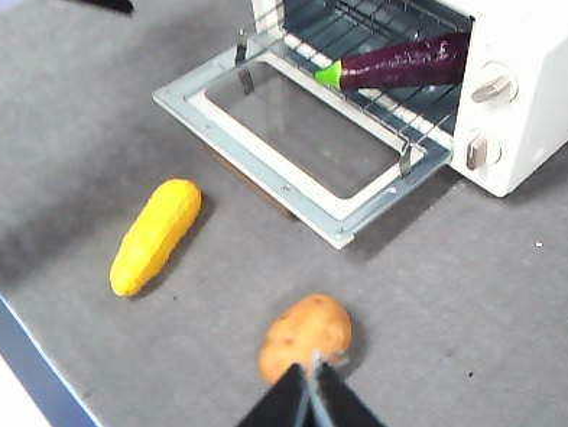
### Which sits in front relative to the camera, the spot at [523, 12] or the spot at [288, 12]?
The spot at [523, 12].

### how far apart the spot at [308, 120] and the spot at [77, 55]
31.6 cm.

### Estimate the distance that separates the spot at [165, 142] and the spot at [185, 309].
22.0 cm.

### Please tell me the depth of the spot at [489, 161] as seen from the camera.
59.8 cm.

